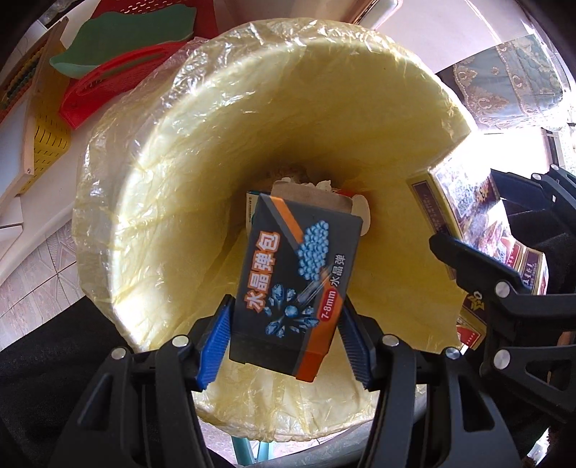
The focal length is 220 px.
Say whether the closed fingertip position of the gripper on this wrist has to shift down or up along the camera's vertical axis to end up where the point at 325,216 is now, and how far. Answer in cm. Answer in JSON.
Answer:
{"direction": "up", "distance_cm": 4.6}

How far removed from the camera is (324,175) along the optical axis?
28.0cm

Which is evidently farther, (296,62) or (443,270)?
(443,270)

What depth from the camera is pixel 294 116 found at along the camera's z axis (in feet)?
0.48

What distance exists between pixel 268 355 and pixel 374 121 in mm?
178

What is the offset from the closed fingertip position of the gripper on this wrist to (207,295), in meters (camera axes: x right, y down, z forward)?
(-0.056, 0.004, 0.020)

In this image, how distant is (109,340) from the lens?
0.427ft

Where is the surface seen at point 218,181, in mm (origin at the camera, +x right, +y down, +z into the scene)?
(-55, -50, 173)

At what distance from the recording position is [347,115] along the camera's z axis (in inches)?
5.96

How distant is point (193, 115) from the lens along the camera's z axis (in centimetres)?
7.4

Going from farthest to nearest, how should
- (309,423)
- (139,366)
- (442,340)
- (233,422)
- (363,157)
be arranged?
(363,157), (442,340), (309,423), (233,422), (139,366)

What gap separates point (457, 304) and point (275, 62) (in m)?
0.21

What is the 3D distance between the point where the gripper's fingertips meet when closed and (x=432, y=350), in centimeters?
13.9

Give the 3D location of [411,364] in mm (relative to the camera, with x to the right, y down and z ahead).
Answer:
(44, 42, 59)

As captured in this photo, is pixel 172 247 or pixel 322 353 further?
pixel 172 247

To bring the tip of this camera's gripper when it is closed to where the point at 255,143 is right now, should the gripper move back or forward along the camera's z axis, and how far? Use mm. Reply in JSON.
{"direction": "forward", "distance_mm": 36}

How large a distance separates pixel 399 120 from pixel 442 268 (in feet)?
0.43

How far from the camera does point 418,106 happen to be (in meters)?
0.11

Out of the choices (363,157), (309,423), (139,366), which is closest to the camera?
(139,366)

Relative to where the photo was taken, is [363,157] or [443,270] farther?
[363,157]

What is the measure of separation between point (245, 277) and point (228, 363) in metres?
0.07

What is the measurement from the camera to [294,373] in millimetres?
100

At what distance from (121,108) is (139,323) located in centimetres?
9.8

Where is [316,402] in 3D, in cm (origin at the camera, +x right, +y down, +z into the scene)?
(2.3, 12.0, 13.4)

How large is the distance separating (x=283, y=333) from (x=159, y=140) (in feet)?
0.33

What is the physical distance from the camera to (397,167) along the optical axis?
17.9 centimetres

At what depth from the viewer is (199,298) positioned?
14.1 centimetres
